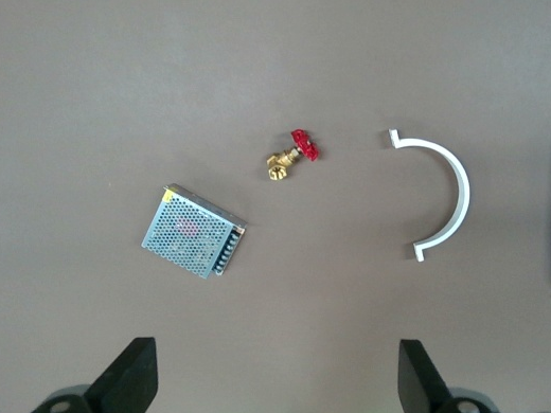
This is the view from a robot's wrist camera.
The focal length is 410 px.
- the surface at (218, 394) or the surface at (359, 64) nearer camera: the surface at (359, 64)
- spatial distance the surface at (218, 394) to the surface at (164, 148): 42.3 centimeters
- more distant: the surface at (454, 28) or the surface at (341, 396): the surface at (341, 396)
- foreground pick, the surface at (510, 113) vs the surface at (208, 331): the surface at (510, 113)
